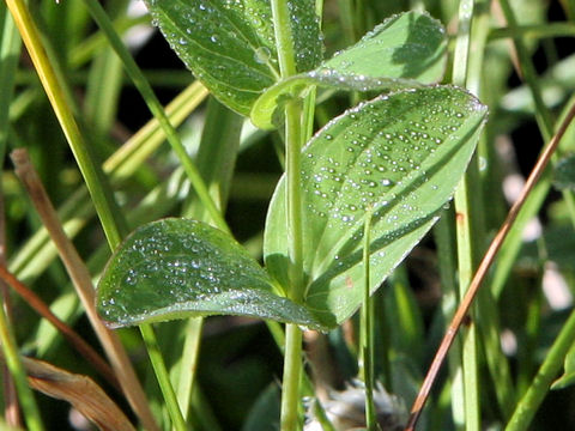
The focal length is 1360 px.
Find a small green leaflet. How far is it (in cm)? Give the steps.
Location: (377, 177)
Opposite edges: (286, 283), (457, 89)
Apparent span = √((457 - 286)² + (283 - 89)²) = 259 px
Physical span ≈ 2.6 cm
Depth = focal length · physical span / apparent span = 1360 · 2.6 / 259 = 13.7 cm
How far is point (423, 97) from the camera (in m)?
0.134
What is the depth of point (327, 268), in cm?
13.9
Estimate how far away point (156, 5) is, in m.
0.133
